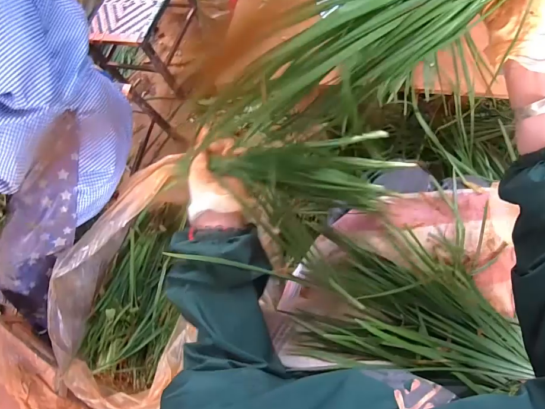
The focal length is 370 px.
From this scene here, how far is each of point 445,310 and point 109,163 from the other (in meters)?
0.632

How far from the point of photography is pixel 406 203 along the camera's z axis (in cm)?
47.1

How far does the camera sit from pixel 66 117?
23.22 inches

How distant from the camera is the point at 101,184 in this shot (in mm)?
681

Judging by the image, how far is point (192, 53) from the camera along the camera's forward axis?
1092 mm

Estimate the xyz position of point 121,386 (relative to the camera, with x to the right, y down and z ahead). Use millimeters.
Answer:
(-353, 415, 702)

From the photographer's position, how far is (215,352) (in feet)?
1.230

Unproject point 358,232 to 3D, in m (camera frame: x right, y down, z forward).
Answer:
(0.115, 0.039, 0.483)

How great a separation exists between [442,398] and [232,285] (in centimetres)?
25.3

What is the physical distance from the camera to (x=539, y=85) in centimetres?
22.9

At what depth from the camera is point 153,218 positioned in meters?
0.906

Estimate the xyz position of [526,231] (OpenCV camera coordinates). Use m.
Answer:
(0.231, 0.034, 0.278)

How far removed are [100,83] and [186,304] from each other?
0.522m

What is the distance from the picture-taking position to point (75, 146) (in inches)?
24.31

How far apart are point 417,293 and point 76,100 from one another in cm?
64.5

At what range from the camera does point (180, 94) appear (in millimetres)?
1069

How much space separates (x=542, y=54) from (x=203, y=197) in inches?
14.91
